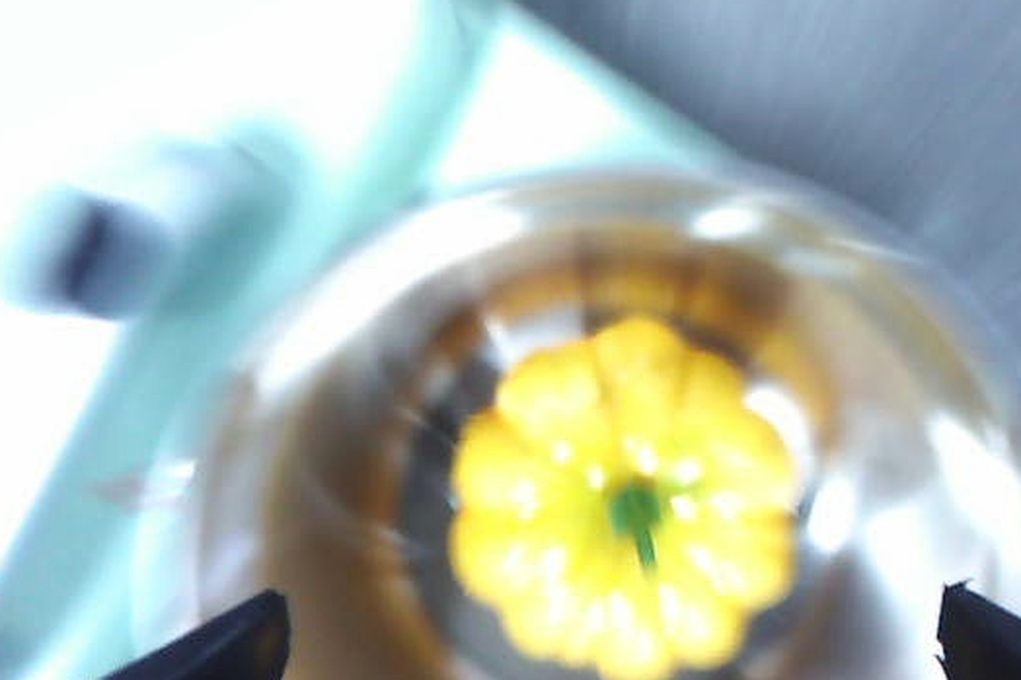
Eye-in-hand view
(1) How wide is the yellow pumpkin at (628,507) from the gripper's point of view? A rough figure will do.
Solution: 8 centimeters
